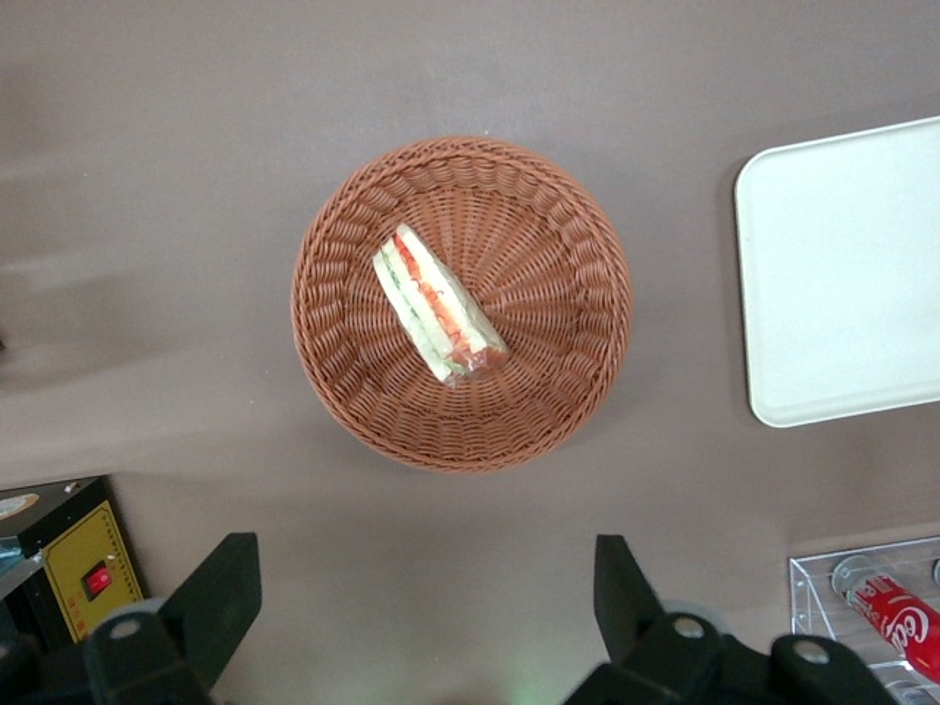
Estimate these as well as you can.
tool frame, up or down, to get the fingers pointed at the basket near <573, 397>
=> down
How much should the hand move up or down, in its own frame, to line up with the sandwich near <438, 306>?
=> 47 millimeters up
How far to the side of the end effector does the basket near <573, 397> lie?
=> 105 millimeters to the right
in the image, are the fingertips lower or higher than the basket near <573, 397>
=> lower
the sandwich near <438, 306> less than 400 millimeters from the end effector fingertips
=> yes
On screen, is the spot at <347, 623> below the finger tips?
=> yes
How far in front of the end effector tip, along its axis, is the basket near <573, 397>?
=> about 356 millimeters
